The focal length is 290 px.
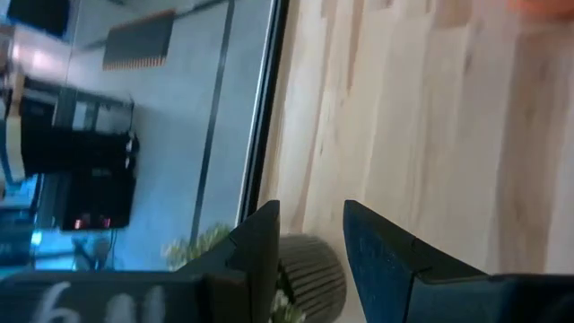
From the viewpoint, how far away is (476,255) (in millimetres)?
293

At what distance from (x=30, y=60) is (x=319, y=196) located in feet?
16.617

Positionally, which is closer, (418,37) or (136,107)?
(418,37)

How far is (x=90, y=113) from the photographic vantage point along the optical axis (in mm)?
2934

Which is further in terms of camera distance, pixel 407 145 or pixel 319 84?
pixel 319 84

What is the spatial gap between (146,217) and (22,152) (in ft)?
3.186

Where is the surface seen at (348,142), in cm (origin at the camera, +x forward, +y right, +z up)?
(39.8, 8.1, 3.0)

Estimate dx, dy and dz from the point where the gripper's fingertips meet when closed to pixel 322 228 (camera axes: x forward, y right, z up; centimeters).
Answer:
(29.8, 3.7, -7.1)

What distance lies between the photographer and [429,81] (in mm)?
341

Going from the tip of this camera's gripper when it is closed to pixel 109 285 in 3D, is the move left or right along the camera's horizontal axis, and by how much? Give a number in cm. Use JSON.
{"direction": "left", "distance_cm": 3.2}

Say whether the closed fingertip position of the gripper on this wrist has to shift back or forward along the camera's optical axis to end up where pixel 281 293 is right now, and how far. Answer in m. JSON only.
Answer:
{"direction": "forward", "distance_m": 0.165}

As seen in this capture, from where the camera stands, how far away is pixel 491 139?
29.7cm

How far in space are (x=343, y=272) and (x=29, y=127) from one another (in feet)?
8.845

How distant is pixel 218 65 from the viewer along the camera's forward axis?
208.0 centimetres

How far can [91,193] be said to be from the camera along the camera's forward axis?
247.6 centimetres

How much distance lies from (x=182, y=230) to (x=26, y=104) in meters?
1.838

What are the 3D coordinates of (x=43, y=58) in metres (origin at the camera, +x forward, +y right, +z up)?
(3.921, -3.352, 1.437)

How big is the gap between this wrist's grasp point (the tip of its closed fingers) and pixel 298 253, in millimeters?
242

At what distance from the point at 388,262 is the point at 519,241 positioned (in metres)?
0.287

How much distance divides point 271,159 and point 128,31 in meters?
3.482

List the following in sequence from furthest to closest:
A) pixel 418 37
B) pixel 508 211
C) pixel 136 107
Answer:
1. pixel 136 107
2. pixel 418 37
3. pixel 508 211

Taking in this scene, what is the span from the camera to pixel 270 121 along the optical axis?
0.490m

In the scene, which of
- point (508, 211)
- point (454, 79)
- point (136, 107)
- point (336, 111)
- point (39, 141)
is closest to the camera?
point (508, 211)

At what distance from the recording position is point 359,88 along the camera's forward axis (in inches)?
15.62

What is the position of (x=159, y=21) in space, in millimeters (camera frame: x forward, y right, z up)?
(2733, -1232, 1348)

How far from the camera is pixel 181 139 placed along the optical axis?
227.9 cm

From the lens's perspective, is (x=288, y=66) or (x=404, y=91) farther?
(x=288, y=66)
